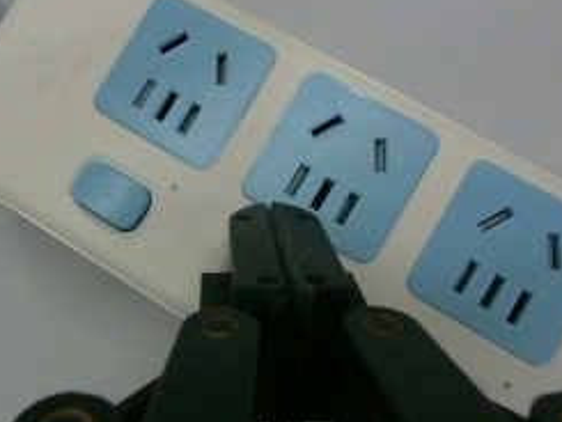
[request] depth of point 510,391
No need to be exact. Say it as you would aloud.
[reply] one hundred ten millimetres
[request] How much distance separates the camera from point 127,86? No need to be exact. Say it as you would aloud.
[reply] one hundred seventeen millimetres
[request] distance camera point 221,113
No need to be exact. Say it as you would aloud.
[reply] one hundred sixteen millimetres
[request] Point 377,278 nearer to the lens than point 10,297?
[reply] yes
